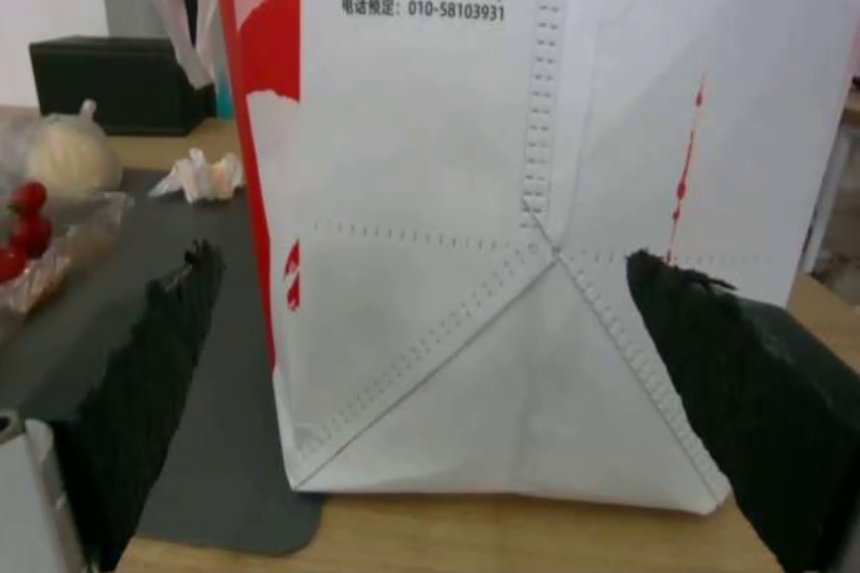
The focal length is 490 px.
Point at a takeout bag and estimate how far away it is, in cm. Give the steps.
Pixel: (461, 204)
Opposite edges: (261, 209), (812, 209)
Span in pixels = 812 - 261 = 551 px
True span ≈ 21.2 cm
Distance = focal length * true span / span in pixels = 490 * 21.2 / 551 = 18.9 cm
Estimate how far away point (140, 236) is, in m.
0.463
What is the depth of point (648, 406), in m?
0.196
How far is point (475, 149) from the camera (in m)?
0.178
